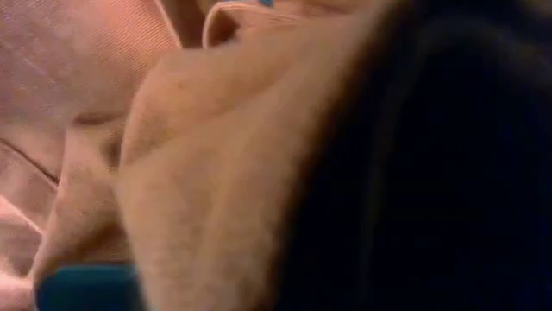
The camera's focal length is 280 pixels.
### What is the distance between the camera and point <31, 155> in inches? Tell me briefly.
Maybe 5.7 inches.

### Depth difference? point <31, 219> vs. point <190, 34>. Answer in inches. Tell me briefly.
Just about 1.1 inches.

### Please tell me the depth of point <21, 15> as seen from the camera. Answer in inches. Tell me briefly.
I'd estimate 5.2 inches.

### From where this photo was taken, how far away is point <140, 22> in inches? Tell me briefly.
That's 5.0 inches.

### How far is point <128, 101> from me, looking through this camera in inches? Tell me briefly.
That's 5.3 inches.

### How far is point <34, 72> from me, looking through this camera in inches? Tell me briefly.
Roughly 5.4 inches from the viewpoint.

